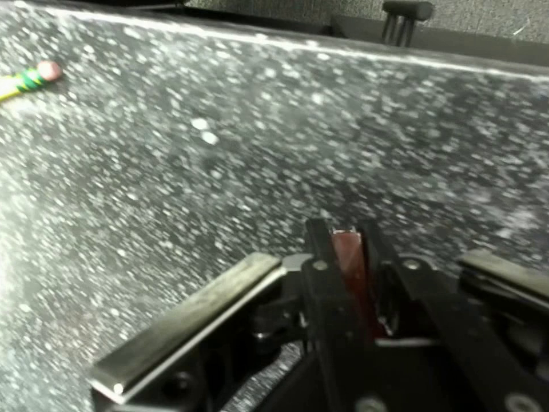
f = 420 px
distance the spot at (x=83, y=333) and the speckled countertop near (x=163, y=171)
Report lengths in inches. Roughly 5.2 inches
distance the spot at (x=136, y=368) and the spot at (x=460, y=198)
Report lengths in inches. Roughly 6.6 inches
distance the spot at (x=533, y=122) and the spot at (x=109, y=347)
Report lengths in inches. Roughly 10.5 inches
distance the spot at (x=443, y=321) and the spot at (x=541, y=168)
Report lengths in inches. Roughly 5.3 inches
